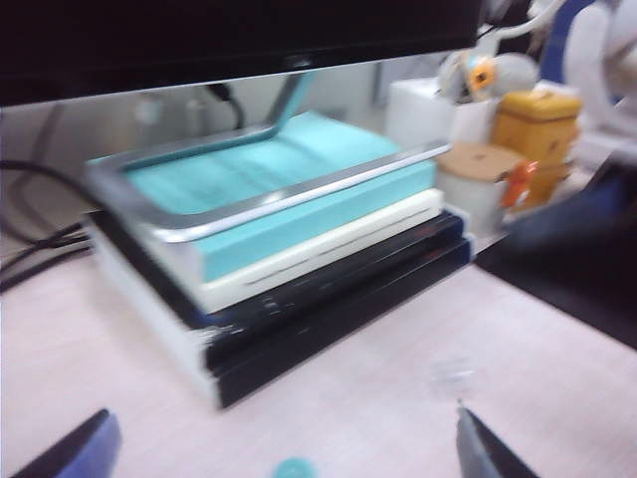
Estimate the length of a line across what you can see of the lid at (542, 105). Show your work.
Physical span ≈ 8.7 cm
Edges: (500, 105), (580, 105)
Span in the image = 580 - 500 = 80 px
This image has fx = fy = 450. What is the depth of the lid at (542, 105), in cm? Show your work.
Distance = focal length × physical span / span in the image = 450 × 8.7 / 80 = 48.9 cm
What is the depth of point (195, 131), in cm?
43.3
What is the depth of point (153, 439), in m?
0.28
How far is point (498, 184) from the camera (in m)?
0.45
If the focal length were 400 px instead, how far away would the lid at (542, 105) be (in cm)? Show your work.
Distance = focal length × physical span / span in the image = 400 × 8.7 / 80 = 43.5 cm
